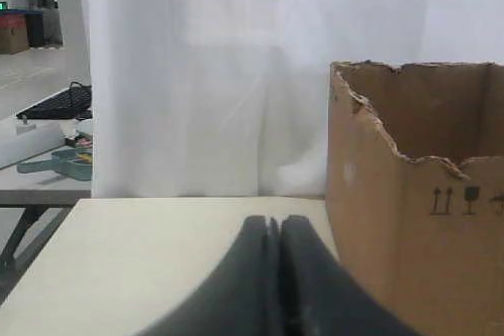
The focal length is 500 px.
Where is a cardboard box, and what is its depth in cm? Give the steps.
Position in the image: (5, 30)
Endpoints: (2, 15), (8, 54)
Span in pixels = √((8 − 2)² + (54 − 15)²) = 39 px
True span ≈ 37.0 cm
Depth = focal length × true span ÷ span in pixels = 500 × 37.0 ÷ 39 = 474.4 cm
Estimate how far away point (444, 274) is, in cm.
34.9
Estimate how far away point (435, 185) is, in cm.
31.8
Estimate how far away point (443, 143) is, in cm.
63.0
